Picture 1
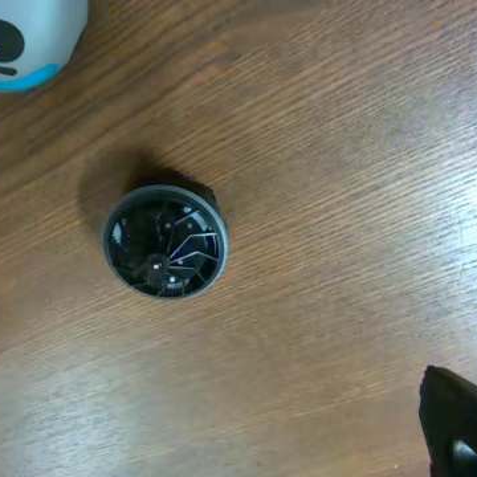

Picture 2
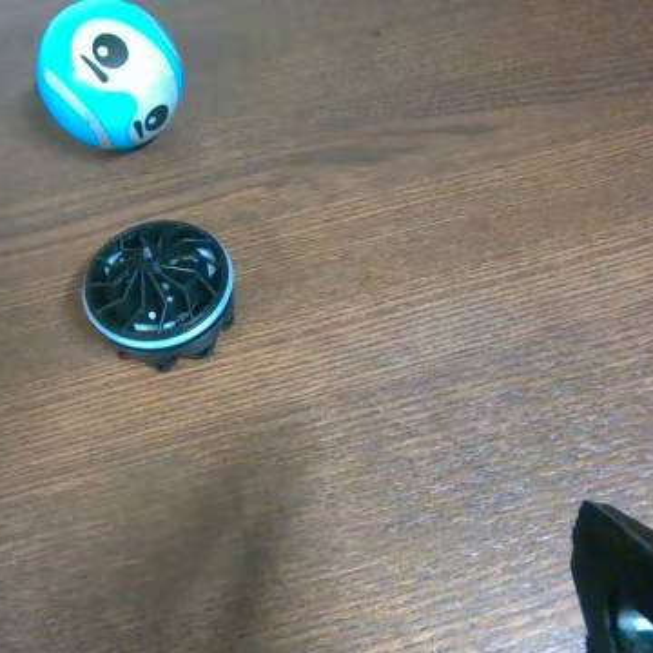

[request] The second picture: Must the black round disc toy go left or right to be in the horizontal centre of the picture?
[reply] Right.
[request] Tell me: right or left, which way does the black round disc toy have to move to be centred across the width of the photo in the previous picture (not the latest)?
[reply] Right.
